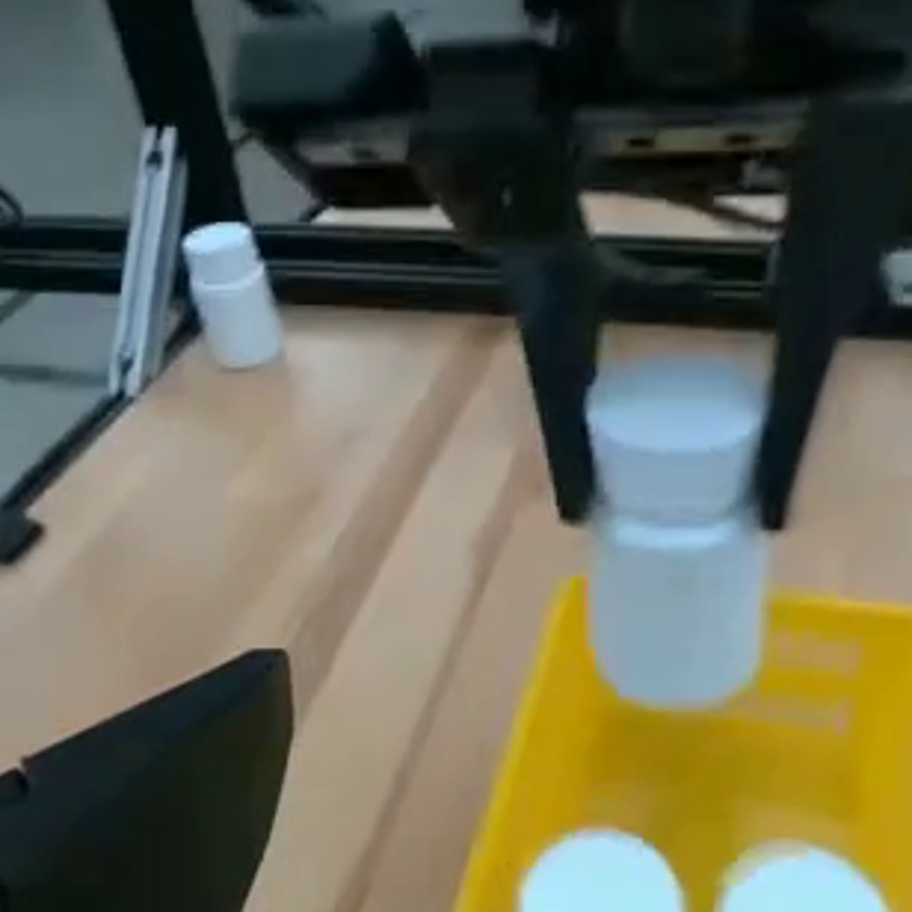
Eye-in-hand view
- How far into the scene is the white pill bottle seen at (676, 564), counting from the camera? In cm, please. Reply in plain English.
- Along the camera's viewing axis, the white pill bottle seen at (676, 564) is 18.2 cm out.
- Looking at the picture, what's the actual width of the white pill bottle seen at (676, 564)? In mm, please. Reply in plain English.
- In reality, the white pill bottle seen at (676, 564) is 33 mm wide.
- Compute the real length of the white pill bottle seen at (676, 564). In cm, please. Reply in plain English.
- Taking its longest dimension, the white pill bottle seen at (676, 564) measures about 7.1 cm.
